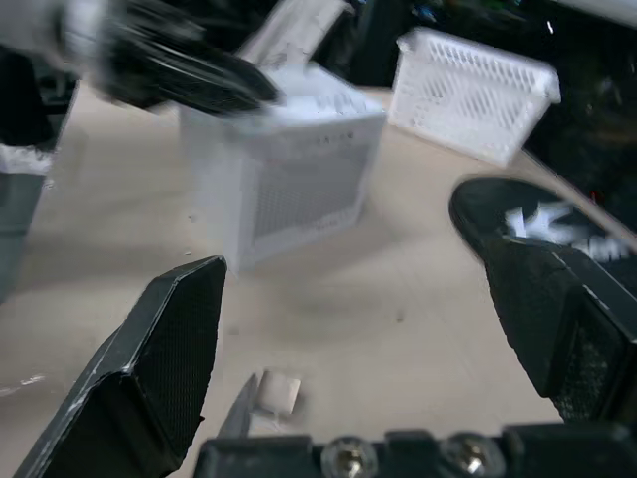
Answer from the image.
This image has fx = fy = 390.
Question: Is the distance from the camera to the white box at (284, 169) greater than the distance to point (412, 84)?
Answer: No

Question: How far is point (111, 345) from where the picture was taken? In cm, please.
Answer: Estimated at 6.3 centimeters.

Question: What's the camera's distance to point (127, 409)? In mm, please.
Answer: 61 millimeters or so.

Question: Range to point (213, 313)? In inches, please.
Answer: Depth: 3.6 inches.

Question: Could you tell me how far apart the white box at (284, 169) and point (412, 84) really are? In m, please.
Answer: Straight line: 0.406 meters.

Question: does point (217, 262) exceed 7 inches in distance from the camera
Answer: No

